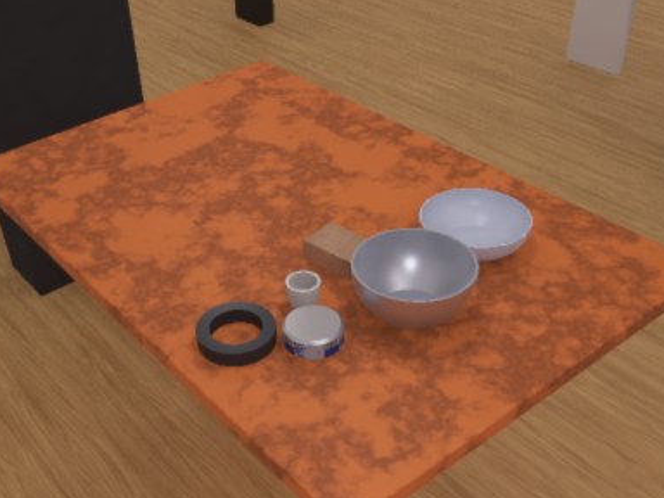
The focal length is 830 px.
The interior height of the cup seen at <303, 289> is 46 millimetres.
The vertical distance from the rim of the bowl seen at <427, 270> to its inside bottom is 80 millimetres.
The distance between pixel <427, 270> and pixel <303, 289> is 187 millimetres.
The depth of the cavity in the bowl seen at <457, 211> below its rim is 48 millimetres.
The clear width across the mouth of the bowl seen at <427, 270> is 166 millimetres.
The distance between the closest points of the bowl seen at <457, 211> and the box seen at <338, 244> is 75 millimetres.
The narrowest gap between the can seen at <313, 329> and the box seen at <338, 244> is 107 millimetres.
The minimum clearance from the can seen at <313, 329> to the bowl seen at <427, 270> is 36 millimetres.
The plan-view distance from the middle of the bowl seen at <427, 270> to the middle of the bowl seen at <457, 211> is 198 millimetres.
